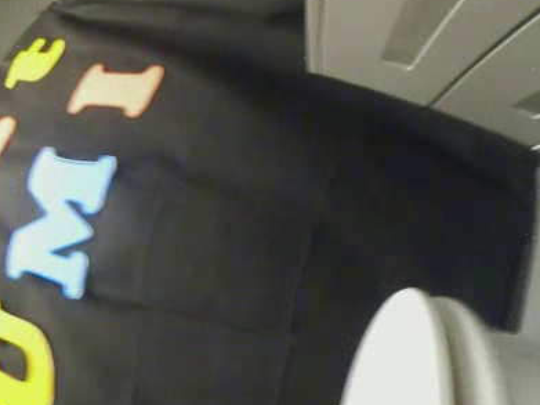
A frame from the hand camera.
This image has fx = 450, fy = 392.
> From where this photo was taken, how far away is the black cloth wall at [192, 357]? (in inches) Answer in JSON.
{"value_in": 40.1}
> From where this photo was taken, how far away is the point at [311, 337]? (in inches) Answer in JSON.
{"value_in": 40.2}
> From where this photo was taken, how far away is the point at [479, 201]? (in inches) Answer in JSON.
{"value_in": 44.3}
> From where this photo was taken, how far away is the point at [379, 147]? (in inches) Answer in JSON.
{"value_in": 45.9}
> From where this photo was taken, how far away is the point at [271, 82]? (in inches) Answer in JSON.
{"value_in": 48.1}
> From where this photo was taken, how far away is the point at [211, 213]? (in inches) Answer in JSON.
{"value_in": 43.9}
